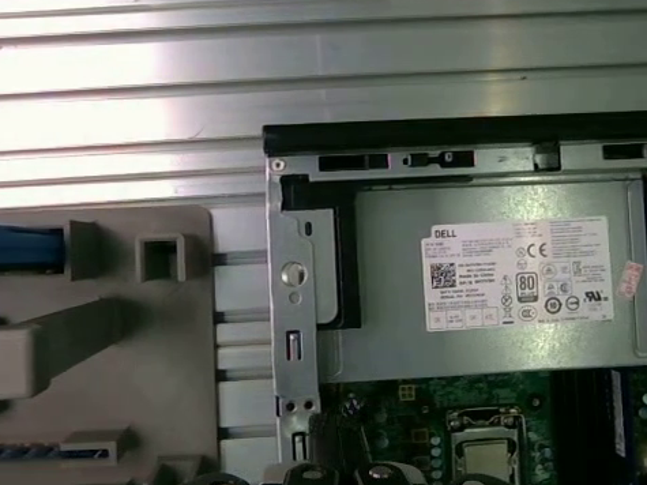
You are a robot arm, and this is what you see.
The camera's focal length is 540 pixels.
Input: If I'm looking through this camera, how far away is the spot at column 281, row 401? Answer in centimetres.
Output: 20.2 cm
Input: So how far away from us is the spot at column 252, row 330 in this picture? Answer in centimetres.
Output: 37.2 cm
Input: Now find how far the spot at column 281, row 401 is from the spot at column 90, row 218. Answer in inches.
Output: 9.0 in
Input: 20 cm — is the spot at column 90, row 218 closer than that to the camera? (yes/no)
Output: no
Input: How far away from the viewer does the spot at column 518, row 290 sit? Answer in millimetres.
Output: 221 mm
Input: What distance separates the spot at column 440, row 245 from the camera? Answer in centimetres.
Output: 21.9 cm
